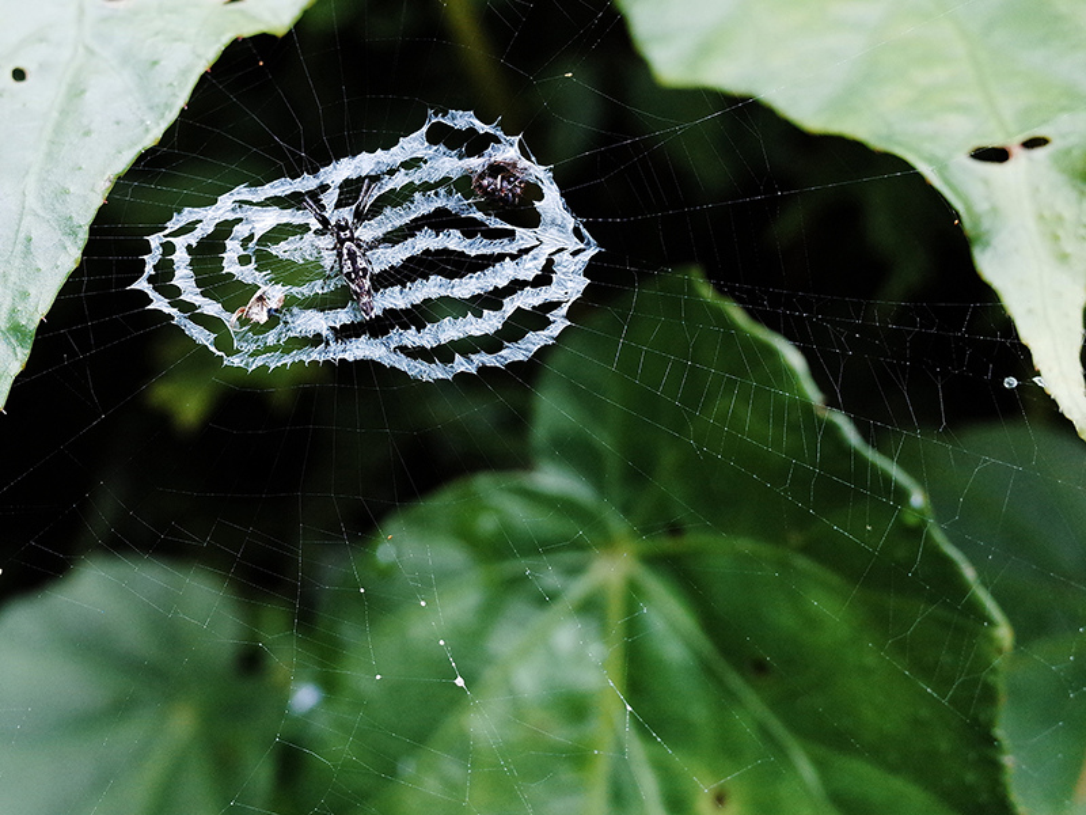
Q1. How far from the camera would you say the spider located at <349, 246> is in centimeters?
A1. The camera is 11.0cm from the spider located at <349, 246>.

Q2. Along its longest axis, how long is the spider located at <349, 246> in centimeters?
A2. It's 1.2cm long.

